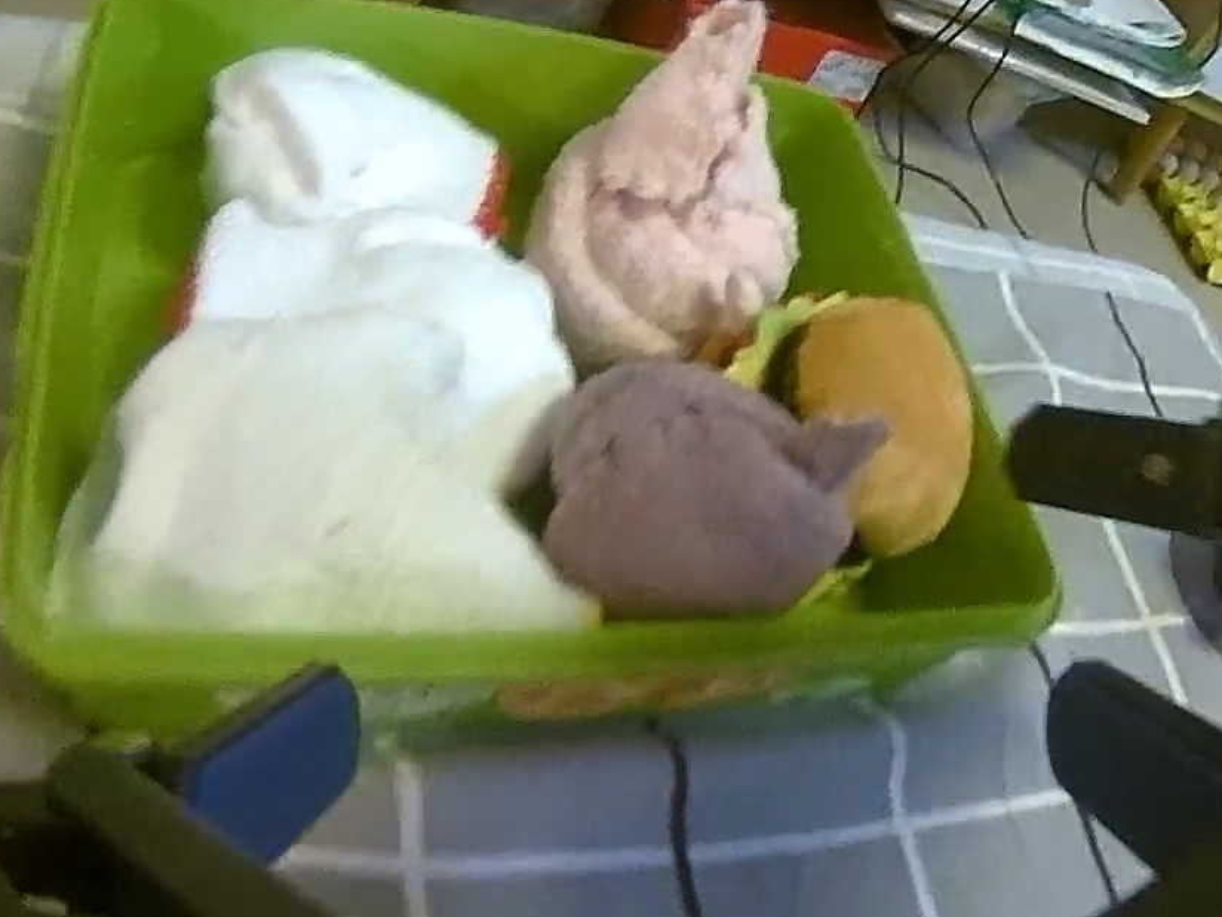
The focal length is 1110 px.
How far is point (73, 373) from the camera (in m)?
0.229
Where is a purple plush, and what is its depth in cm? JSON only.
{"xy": [697, 497], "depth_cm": 23.2}
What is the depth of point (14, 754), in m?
0.197
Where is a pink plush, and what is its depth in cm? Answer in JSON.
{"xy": [657, 229], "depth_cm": 31.3}
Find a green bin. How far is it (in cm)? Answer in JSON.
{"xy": [120, 223], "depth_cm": 28.9}
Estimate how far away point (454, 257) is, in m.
0.261
